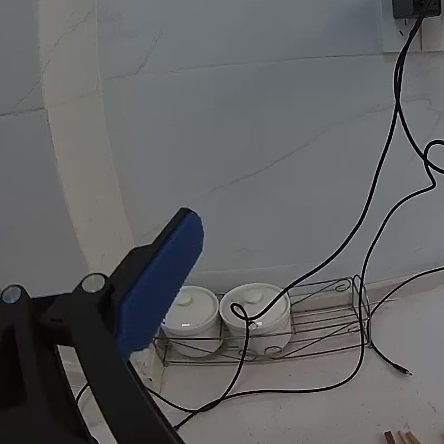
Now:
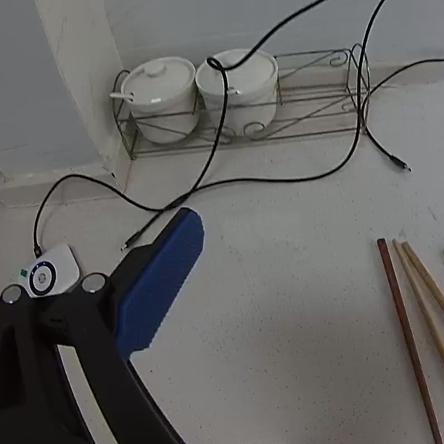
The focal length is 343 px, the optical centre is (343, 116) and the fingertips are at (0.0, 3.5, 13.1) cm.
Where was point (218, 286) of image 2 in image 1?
out of view
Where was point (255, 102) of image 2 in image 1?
[273, 333]
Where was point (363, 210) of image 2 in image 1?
[371, 411]
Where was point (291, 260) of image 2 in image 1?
out of view
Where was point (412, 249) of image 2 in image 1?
[415, 437]
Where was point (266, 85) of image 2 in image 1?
[281, 318]
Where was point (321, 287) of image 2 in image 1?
out of view
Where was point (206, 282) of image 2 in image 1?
out of view
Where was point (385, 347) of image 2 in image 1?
out of view
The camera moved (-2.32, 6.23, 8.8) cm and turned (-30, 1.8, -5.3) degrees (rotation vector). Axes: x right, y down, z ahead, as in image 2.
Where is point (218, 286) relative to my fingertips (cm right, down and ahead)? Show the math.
In image 1: out of view, so can't triangulate
Estimated depth ≈ 27.4 cm
Right of the camera ≈ -11.5 cm
Down from the camera ≈ 15.6 cm
Offset = (right, down, depth) - fingertips = (-11.5, 15.6, 27.4) - (0.0, 3.5, 13.1) = (-11.5, 12.1, 14.3) cm
Between the fingers? no
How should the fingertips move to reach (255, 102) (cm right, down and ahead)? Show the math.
In image 1: (273, 333)
Lens distortion: too large to triangulate
Estimated depth ≈ 36.9 cm
Right of the camera ≈ -9.7 cm
Down from the camera ≈ -1.6 cm
Offset = (right, down, depth) - fingertips = (-9.7, -1.6, 36.9) - (0.0, 3.5, 13.1) = (-9.7, -5.1, 23.8) cm
Between the fingers? no
